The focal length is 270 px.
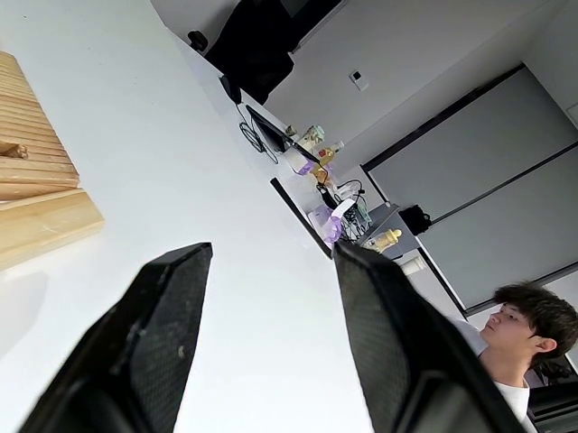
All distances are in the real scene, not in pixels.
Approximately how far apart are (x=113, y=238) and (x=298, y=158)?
764 mm

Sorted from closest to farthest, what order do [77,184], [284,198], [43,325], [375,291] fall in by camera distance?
[375,291] < [43,325] < [77,184] < [284,198]

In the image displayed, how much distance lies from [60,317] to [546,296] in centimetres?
110.2

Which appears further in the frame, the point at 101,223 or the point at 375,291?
the point at 101,223

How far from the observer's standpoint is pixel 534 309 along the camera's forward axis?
778 mm

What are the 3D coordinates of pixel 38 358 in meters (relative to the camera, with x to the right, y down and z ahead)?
(-0.139, 0.072, 0.154)

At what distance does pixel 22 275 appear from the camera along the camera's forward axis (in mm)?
170

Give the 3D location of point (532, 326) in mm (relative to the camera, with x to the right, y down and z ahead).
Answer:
(706, 267, 773)

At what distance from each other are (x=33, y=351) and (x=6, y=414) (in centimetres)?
3.4

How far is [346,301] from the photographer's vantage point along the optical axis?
8.8 cm

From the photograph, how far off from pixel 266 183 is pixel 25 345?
525 millimetres

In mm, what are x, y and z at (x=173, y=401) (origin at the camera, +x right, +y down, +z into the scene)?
(-28, 44, 71)

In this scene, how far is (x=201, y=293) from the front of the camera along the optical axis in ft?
0.30

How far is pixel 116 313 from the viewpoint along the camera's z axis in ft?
0.20

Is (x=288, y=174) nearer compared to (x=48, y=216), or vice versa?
(x=48, y=216)

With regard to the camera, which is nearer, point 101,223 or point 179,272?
point 179,272

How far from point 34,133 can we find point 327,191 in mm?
987

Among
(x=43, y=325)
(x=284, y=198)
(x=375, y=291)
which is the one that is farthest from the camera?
(x=284, y=198)

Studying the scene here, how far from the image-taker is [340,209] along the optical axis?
0.78m

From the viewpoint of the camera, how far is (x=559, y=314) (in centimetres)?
75.7

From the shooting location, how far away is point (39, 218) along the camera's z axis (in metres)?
0.18

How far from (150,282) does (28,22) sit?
41.8 cm

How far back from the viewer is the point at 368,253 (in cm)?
8.3
